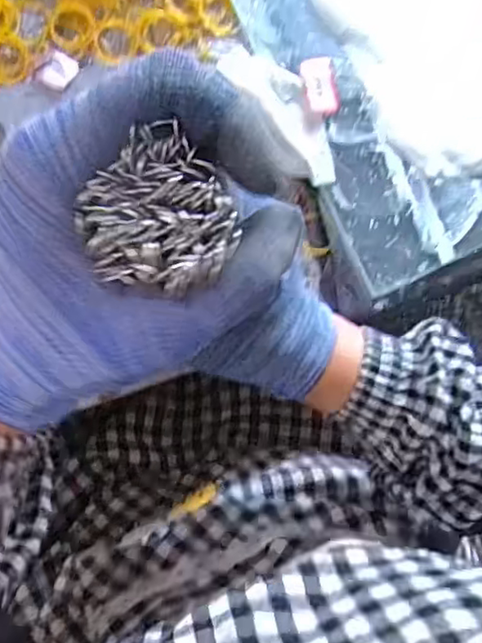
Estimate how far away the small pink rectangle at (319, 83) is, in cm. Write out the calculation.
Opposite edges: (312, 58), (326, 118)
True size ≈ 4.1 cm
Size in the image = sqrt((326 - 312)^2 + (118 - 58)^2) = 62 px
Focal length ≈ 640 px
Depth = focal length * true size / size in the image = 640 * 4.1 / 62 = 42.3 cm
